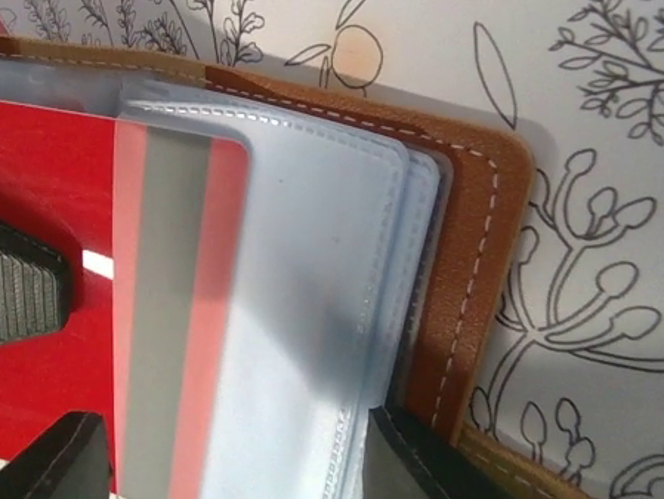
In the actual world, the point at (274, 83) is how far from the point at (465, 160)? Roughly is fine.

4cm

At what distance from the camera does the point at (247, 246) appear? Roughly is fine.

11cm

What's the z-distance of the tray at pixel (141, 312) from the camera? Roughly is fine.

can't see any tray

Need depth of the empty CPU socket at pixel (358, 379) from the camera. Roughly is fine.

no empty CPU socket in view

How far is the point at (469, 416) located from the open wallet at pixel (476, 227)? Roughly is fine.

3cm

